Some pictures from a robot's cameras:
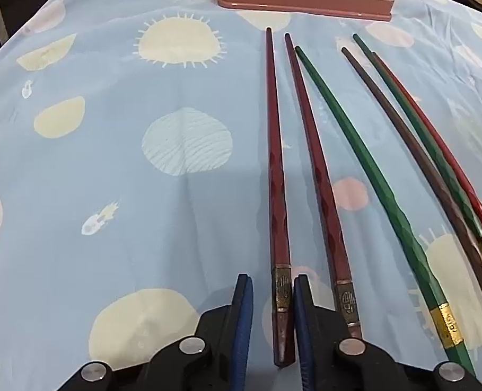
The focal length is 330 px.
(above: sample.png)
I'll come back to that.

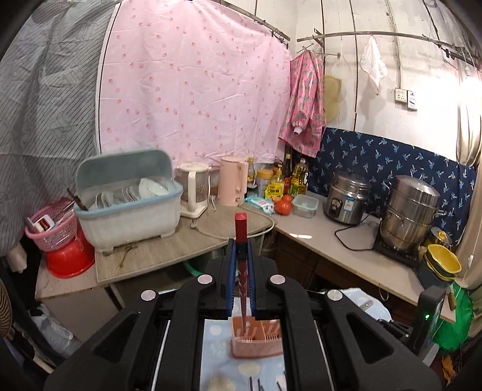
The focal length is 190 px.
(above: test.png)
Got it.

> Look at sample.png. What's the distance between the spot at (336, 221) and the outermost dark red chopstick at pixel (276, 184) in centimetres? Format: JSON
{"value_cm": 3.4}
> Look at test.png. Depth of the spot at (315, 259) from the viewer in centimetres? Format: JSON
{"value_cm": 87.5}
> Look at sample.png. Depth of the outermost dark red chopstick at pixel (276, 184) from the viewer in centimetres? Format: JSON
{"value_cm": 15.5}
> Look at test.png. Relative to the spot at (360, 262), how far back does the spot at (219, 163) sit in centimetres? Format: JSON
{"value_cm": 39.6}
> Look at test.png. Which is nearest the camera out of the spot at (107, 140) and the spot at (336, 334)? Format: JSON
{"value": "spot at (336, 334)"}
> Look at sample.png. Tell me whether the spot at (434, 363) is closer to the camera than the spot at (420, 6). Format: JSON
{"value": true}
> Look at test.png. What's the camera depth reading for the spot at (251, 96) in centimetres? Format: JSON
{"value_cm": 100.9}
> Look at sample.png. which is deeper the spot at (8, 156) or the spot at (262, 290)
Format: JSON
{"value": "spot at (8, 156)"}
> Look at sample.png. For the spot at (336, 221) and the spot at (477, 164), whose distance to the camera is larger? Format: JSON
{"value": "spot at (477, 164)"}
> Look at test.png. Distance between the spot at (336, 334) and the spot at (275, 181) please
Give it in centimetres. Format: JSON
{"value_cm": 109.0}
